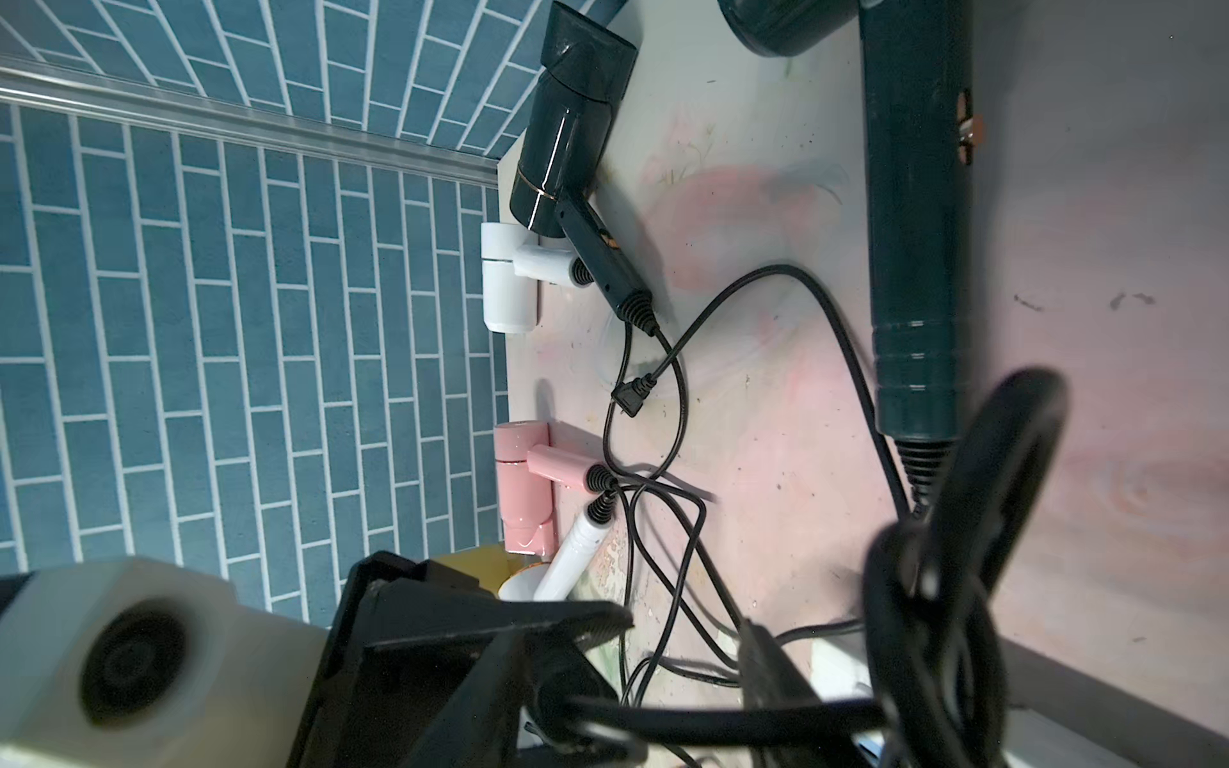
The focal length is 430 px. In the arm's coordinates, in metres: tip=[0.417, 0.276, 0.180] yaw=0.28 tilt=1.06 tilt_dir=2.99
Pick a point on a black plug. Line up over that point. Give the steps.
Black plug: at (634, 390)
Going straight down, the gripper lands at: (958, 510)
Offset right in the image ≈ -0.219 m
Offset up in the image ≈ 0.033 m
Image right, in the arm's axes = (cos(yaw), sin(yaw)) = (cos(0.28), sin(0.28)) = (0.961, 0.276)
Image up, in the arm's axes = (-sin(yaw), cos(yaw)) = (-0.276, 0.961)
Move = offset right × image right + offset up × image up = -0.219 × (0.961, 0.276) + 0.033 × (-0.276, 0.961) = (-0.220, -0.029) m
Target = tip + move = (0.417, 0.276) + (-0.220, -0.029) = (0.197, 0.247) m
Length of the move = √((-0.220)² + (-0.029)²) = 0.222 m
Lined up already (within 0.02 m)? 0.222 ≥ 0.02, so no
